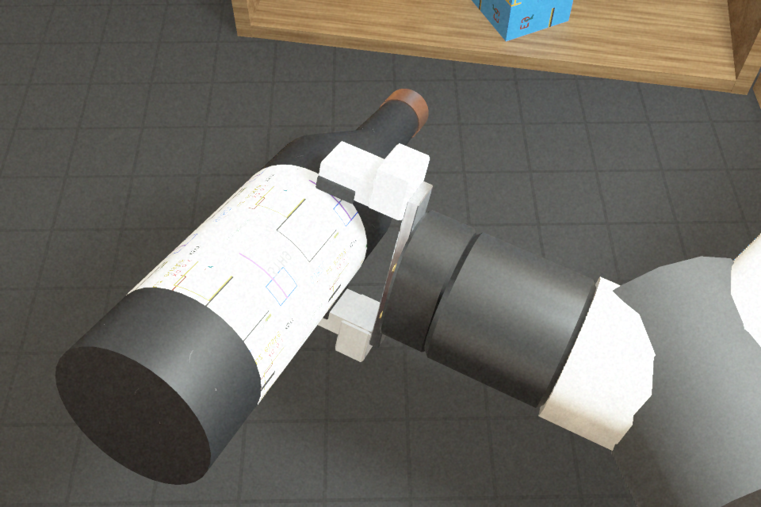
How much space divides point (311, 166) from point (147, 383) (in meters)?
0.15

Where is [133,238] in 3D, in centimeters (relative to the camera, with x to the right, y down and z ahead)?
(-18.8, -1.1, 63.9)

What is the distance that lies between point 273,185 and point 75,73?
0.41 m

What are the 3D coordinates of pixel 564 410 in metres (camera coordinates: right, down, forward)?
(0.088, 0.075, 0.401)

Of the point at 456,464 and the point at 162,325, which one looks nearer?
the point at 162,325

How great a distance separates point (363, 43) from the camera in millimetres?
756

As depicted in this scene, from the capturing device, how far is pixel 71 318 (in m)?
0.60

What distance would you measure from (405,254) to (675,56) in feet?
1.46

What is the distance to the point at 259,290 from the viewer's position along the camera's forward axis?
368 millimetres

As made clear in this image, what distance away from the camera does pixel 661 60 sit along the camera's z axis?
0.73 m

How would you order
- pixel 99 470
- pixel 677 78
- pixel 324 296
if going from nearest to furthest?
pixel 324 296, pixel 99 470, pixel 677 78

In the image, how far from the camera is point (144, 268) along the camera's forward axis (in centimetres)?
62.3

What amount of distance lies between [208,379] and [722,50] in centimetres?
59.8

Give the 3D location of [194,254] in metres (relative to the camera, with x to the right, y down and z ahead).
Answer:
(-0.083, 0.001, 0.373)

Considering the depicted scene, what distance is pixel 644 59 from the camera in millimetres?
735

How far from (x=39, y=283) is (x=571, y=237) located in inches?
15.65

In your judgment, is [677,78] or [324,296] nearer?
[324,296]

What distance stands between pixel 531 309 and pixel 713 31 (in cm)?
48.3

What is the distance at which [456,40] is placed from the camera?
74.9 centimetres

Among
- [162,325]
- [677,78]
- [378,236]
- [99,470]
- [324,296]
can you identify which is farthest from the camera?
[677,78]

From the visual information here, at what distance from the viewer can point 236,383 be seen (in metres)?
0.34

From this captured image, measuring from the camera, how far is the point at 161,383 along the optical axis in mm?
322
